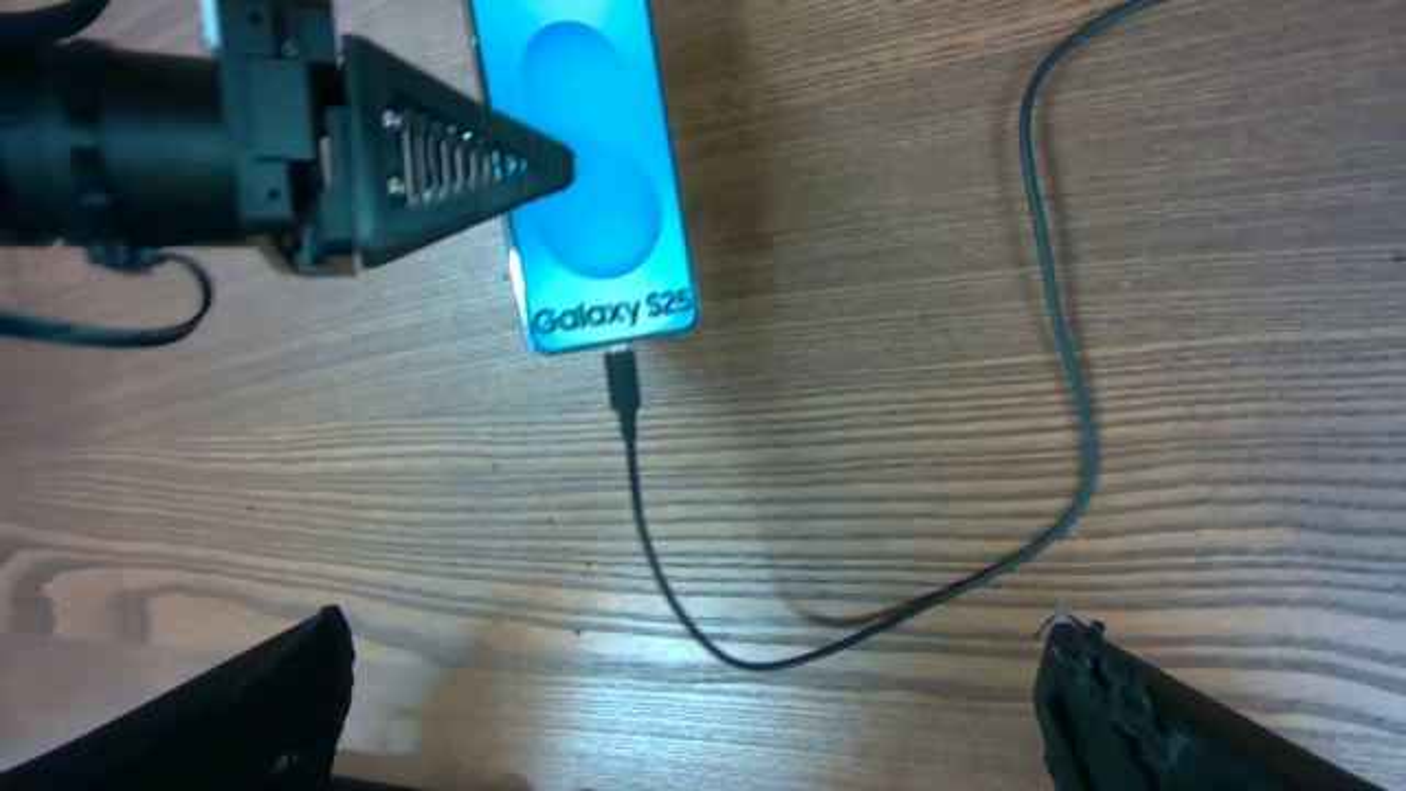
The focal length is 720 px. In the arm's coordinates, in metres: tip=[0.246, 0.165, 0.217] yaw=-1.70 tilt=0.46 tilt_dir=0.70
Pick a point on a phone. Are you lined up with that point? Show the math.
Phone: pixel (567, 58)
Spot straight below the gripper: (882, 414)
Error right in the image ≈ -0.111 m
Error up in the image ≈ 0.138 m
Image right, in the arm's axes = (cos(yaw), sin(yaw)) = (cos(-1.70), sin(-1.70)) = (-0.129, -0.992)
Image up, in the arm's axes = (-sin(yaw), cos(yaw)) = (0.992, -0.129)
Move = error right * image right + error up * image up = -0.111 * (-0.129, -0.992) + 0.138 * (0.992, -0.129) = (0.151, 0.092) m
Target = tip + move = (0.246, 0.165) + (0.151, 0.092) = (0.397, 0.257) m
Distance to move = sqrt(0.151^2 + 0.092^2) = 0.177 m
Lined up (within 0.02 m)? 0.177 >= 0.02, so no
